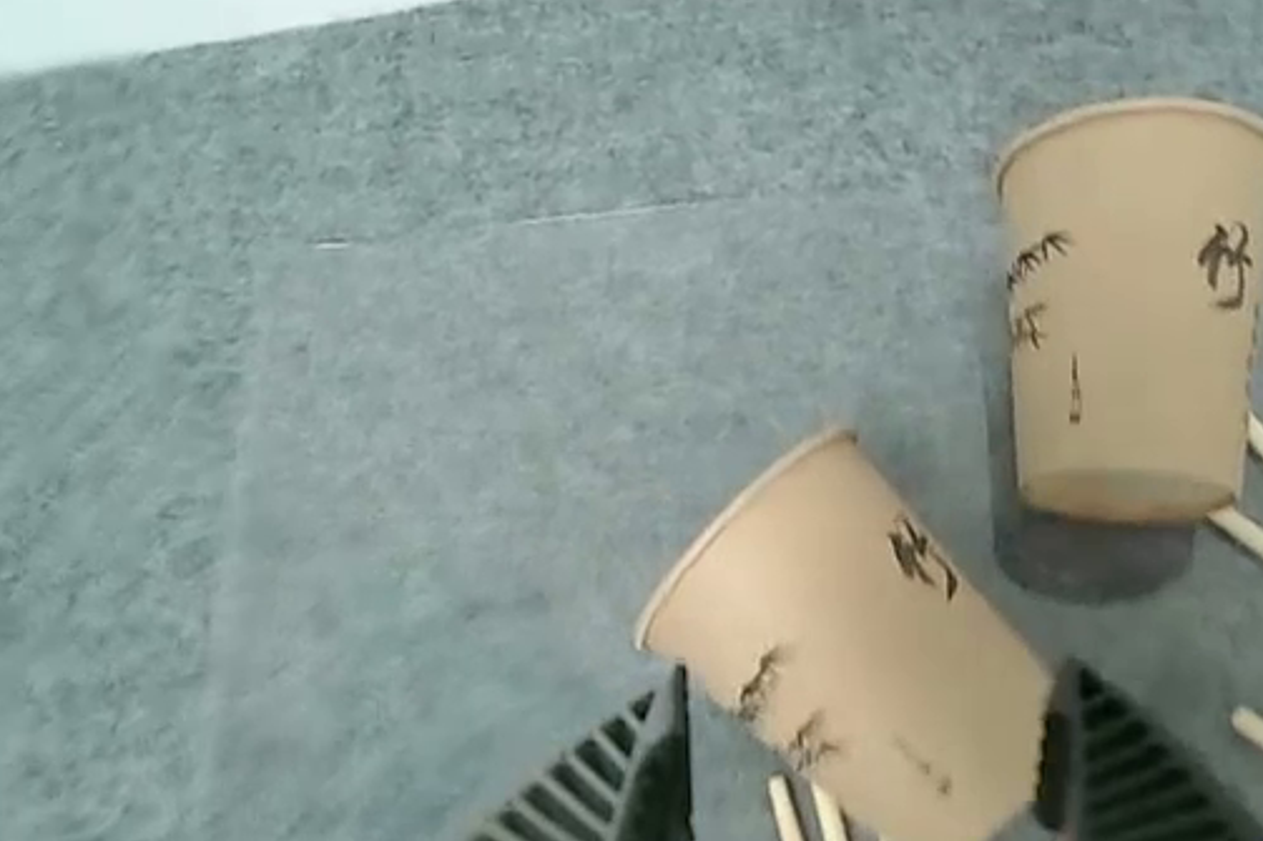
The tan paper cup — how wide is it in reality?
Something like 55 mm.
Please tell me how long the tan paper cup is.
My estimate is 87 mm.
